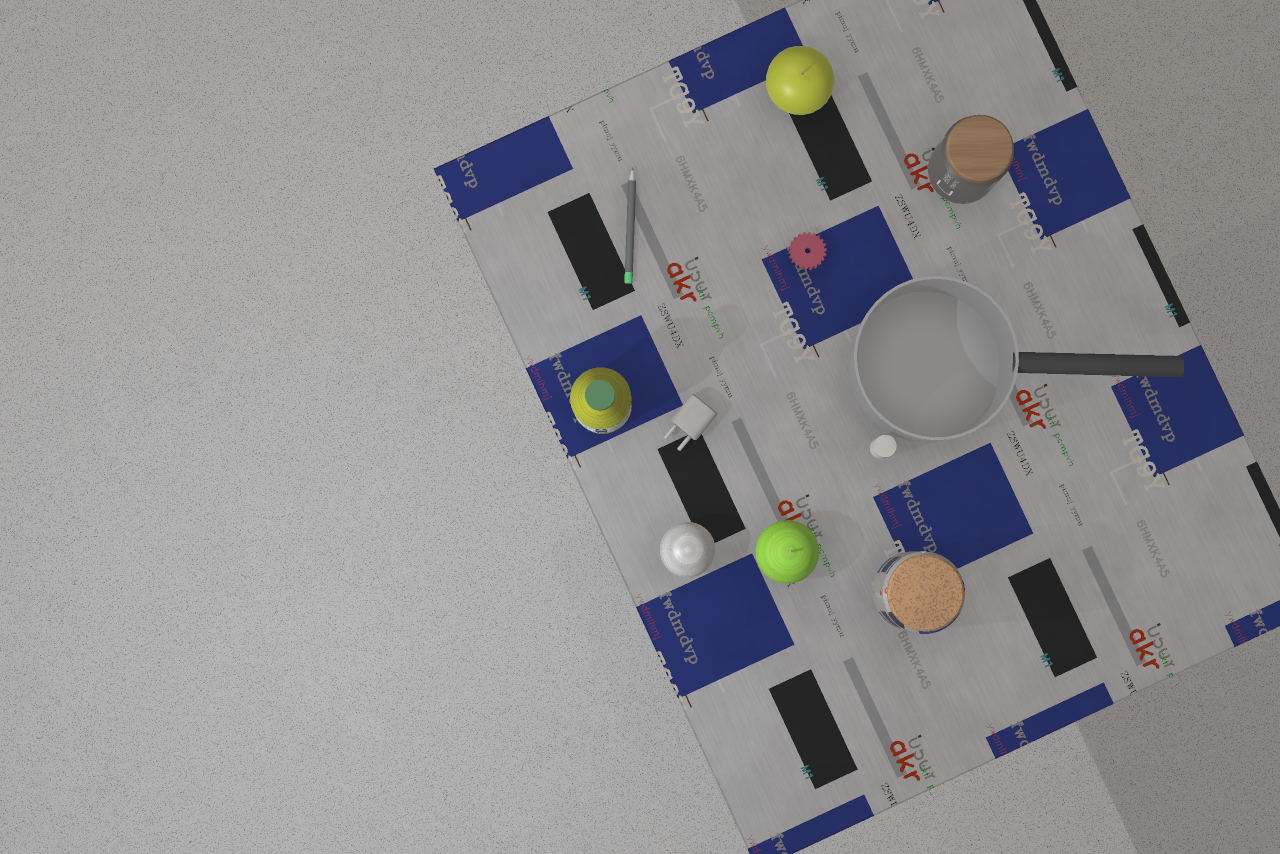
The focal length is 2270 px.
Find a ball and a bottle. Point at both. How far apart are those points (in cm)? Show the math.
Ball: at (687, 549), depth ≈ 236.9 cm
Bottle: at (601, 400), depth ≈ 228.6 cm
Difference across the image ≈ 17.8 cm
Depth difference = 236.9 − 228.6 = 8.3 cm
Distance = √(difference across the image² + depth difference²) = √(17.8² + 8.3²) = 19.6 cm
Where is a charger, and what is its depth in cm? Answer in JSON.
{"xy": [692, 419], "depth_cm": 241.2}
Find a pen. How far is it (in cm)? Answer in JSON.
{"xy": [630, 228], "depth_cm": 243.8}
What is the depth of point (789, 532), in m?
2.372
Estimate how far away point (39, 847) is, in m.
3.088
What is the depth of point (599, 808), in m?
3.089
